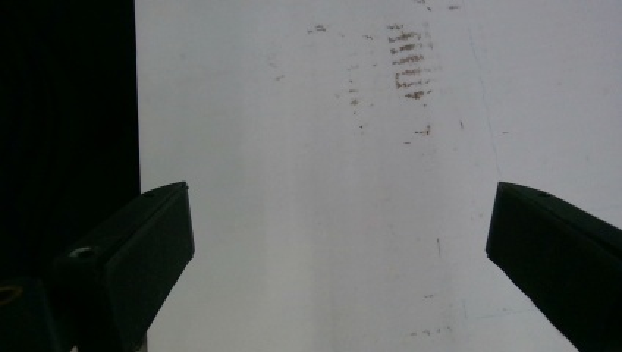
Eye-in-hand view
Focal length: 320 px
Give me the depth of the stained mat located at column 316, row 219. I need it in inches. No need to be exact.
Approx. 10 inches
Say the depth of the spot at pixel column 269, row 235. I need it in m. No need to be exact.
Approx. 0.26 metres
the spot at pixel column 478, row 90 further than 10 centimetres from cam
Yep
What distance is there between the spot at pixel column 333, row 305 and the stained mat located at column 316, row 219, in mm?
Approx. 69 millimetres
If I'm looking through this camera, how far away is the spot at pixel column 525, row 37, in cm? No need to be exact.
Approx. 29 centimetres
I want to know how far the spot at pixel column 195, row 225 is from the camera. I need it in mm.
Approx. 257 millimetres
